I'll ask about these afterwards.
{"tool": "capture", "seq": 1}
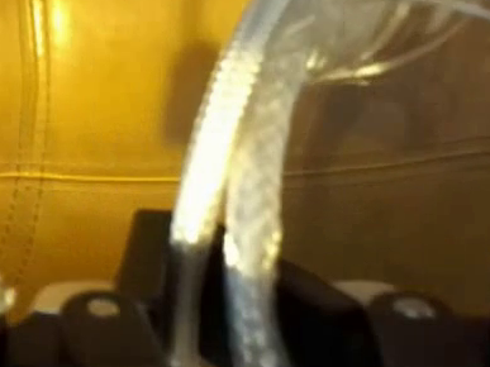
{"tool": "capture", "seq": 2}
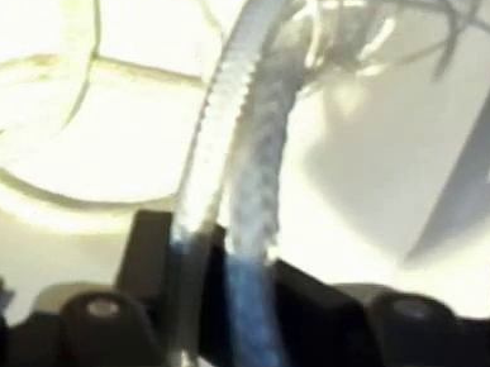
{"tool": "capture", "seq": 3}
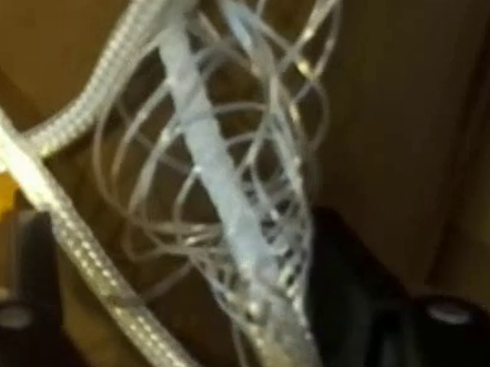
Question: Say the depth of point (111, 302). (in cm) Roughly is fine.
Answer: 18 cm

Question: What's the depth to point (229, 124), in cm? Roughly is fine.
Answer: 18 cm

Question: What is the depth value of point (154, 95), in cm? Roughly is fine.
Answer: 17 cm

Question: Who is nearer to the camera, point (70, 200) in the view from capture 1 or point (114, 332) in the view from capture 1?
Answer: Point (114, 332) in the view from capture 1

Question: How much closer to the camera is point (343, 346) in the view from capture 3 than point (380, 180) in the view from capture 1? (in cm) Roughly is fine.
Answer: 21 cm

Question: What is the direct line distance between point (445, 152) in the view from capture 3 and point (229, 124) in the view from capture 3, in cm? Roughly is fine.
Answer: 4 cm

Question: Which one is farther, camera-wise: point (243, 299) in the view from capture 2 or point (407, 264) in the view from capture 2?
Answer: Point (407, 264) in the view from capture 2

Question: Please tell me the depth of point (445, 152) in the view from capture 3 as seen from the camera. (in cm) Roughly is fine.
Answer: 19 cm

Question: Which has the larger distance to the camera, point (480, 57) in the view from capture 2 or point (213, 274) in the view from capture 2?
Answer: Point (480, 57) in the view from capture 2

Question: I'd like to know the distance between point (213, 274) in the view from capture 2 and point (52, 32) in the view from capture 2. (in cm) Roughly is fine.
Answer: 36 cm

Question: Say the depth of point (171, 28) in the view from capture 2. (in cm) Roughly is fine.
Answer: 49 cm

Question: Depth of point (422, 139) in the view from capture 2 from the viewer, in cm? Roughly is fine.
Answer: 51 cm

